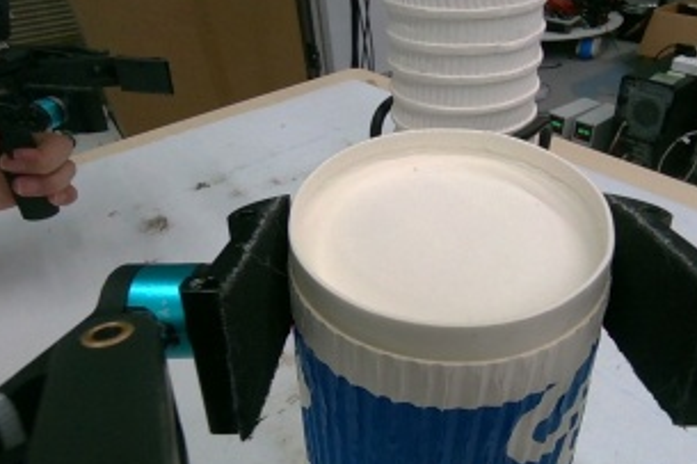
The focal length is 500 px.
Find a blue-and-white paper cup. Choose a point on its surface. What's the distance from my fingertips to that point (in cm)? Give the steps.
Where the fingertips would meet: pixel (443, 286), depth ≈ 11.2 cm
Blue-and-white paper cup: pixel (453, 225), depth ≈ 9.1 cm
Ahead = object depth − fingertip depth = 9.1 − 11.2 = -2.1 cm
Right of the fingertips ≈ 0.0 cm
Down from the fingertips ≈ -1.2 cm
Total distance = √(ahead² + right² + down²) = √((-2.1)² + 0.0² + (-1.2)²) = 2.4 cm
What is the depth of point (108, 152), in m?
0.551
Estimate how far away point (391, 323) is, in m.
0.073
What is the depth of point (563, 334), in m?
0.077
